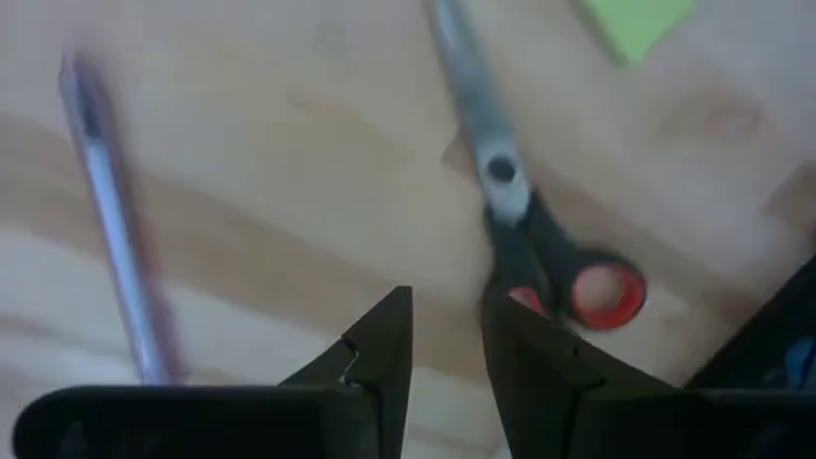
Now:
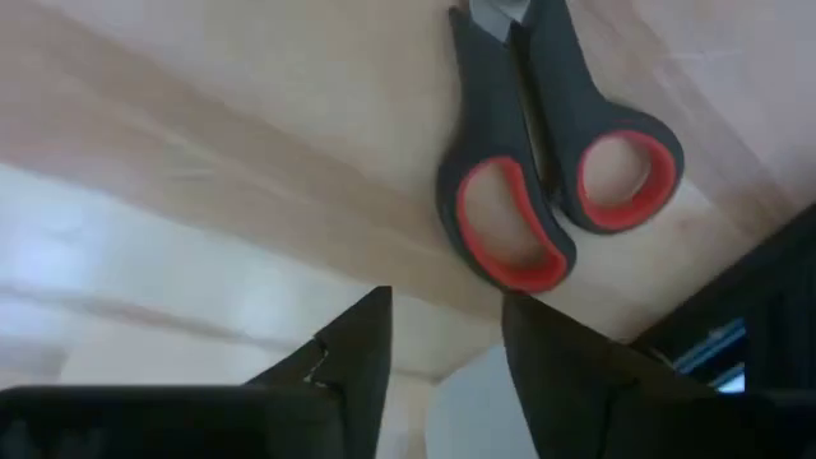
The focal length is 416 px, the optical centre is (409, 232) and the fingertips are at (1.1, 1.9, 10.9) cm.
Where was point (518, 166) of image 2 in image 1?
[533, 292]
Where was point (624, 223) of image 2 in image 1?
[611, 324]
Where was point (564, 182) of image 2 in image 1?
[564, 300]
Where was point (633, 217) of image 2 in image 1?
[617, 320]
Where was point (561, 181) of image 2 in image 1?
[563, 299]
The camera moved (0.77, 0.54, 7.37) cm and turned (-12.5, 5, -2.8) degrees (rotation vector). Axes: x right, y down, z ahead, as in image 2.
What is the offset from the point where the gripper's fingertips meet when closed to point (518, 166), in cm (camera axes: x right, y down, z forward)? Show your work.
Same point in image 1: (533, 292)
Lens distortion: small
With the camera's turn undone = (533, 292) rotated by (12.5, -5, 2.8) degrees = (493, 205)
Parallax in y = 205 - 166 = 39 px
Pixels from centre = 205 - 232 = -27 px
Depth = (focal length * move down - pixels from centre * move ahead) / parallax = (416 * 0.54 - (-27) * 7.37) / 39 = (224.64 - (-198.99)) / 39 = 423.63 / 39 = 10.9 cm
Right of the camera = (x - centre x) * depth / focal length = (518 - 409) * 10.9 / 416 = 2.9 cm
Down from the camera = (y - centre y) * depth / focal length = (166 - 232) * 10.9 / 416 = -1.7 cm
Offset = (right, down, depth) - fingertips = (2.9, -1.7, 10.9) - (1.1, 1.9, 10.9) = (1.8, -3.6, 0.0) cm
Between the fingers? no
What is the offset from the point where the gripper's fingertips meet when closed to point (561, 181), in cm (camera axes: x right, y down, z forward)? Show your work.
Same point in image 1: (563, 299)
Lens distortion: small
With the camera's turn undone = (563, 299) rotated by (12.5, -5, 2.8) degrees = (520, 213)
Parallax in x = 520 - 561 = -41 px
Pixels from centre = 520 - 409 = 111 px
Depth = (focal length * move right - pixels from centre * move ahead) / parallax = (416 * 0.77 - 111 * 7.37) / (-41) = (320.32 - 818.07) / (-41) = -497.75 / (-41) = 12.1 cm
Right of the camera = (x - centre x) * depth / focal length = (561 - 409) * 12.1 / 416 = 4.4 cm
Down from the camera = (y - centre y) * depth / focal length = (181 - 232) * 12.1 / 416 = -1.5 cm
Offset = (right, down, depth) - fingertips = (4.4, -1.5, 12.1) - (1.1, 1.9, 10.9) = (3.3, -3.4, 1.2) cm
Between the fingers? no
